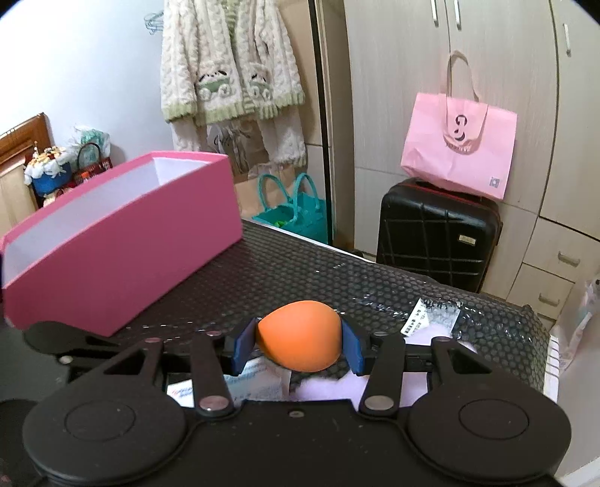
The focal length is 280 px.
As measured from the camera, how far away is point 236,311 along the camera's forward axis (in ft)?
0.835

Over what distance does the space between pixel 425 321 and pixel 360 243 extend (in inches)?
38.55

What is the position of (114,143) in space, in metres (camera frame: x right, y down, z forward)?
(-0.941, -0.610, 1.142)

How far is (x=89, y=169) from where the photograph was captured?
1.005 meters

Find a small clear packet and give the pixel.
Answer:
(431, 315)

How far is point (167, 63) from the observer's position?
698 millimetres

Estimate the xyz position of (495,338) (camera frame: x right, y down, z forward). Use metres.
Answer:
(0.168, 0.065, 0.184)

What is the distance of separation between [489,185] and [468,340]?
0.587 metres

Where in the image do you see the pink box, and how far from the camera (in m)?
(124,239), 0.221 m

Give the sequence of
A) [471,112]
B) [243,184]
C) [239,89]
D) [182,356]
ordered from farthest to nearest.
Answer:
[243,184] → [239,89] → [471,112] → [182,356]

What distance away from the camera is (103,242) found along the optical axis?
203mm

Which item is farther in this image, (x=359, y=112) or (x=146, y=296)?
(x=359, y=112)

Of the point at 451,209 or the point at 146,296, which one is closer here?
the point at 146,296

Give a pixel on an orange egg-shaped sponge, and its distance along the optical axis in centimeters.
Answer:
(300, 335), 12.2 centimeters

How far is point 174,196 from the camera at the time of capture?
0.833ft

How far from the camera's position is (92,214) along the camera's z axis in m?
0.339

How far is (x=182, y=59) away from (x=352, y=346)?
0.999m

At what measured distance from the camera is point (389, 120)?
0.804 metres

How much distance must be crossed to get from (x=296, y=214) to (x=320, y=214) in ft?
0.350

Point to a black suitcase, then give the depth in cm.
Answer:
(435, 232), 68.8 cm

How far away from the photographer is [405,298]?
0.237 m
